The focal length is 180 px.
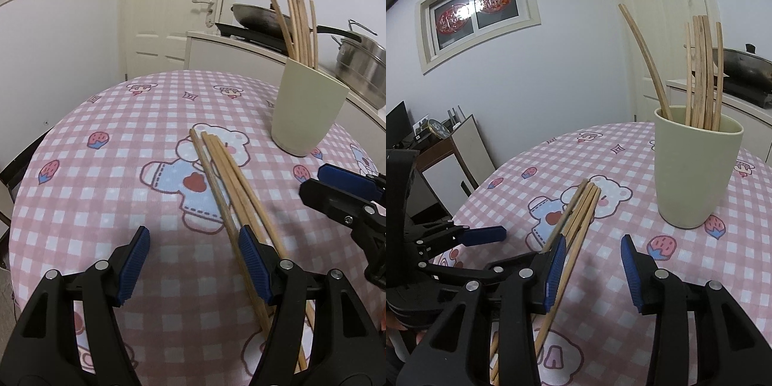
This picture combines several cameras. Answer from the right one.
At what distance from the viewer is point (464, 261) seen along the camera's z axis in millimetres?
181

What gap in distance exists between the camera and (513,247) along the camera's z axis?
0.614 ft

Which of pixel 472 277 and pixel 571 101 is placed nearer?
pixel 472 277

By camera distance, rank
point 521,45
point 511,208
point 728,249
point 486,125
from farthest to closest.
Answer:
point 486,125 > point 521,45 > point 511,208 > point 728,249

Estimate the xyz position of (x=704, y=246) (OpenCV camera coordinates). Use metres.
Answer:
(0.117, 0.050, 0.138)

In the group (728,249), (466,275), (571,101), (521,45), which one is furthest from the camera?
(571,101)

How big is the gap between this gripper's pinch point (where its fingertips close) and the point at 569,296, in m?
0.05

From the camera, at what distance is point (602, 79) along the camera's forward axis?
4.413 feet

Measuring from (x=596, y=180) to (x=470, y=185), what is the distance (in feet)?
3.05

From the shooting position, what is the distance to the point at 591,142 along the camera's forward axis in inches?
13.09

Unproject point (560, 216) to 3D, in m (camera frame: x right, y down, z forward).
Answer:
(-0.021, 0.027, 0.208)

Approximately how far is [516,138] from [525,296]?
157.1cm

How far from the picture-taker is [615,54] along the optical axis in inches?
48.01

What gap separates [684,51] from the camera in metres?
0.70

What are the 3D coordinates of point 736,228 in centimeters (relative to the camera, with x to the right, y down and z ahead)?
(16.4, 3.8, 13.7)

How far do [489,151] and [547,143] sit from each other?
1.30m

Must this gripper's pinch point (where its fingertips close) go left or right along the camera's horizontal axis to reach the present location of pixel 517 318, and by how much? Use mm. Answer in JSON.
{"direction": "left", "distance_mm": 34}

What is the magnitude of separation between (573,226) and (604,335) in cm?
11.2

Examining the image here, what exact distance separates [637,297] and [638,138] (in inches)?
11.79

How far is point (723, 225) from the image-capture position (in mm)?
146

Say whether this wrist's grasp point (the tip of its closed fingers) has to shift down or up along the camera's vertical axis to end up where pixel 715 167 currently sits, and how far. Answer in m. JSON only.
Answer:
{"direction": "up", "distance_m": 0.054}

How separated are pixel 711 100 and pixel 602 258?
18.0 cm

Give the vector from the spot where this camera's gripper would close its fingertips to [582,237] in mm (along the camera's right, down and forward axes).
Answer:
(-8, 7, 50)

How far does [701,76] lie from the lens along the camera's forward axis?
0.394ft

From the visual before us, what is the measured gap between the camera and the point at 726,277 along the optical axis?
0.11 m

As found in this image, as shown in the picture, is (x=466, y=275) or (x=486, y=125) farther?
(x=486, y=125)
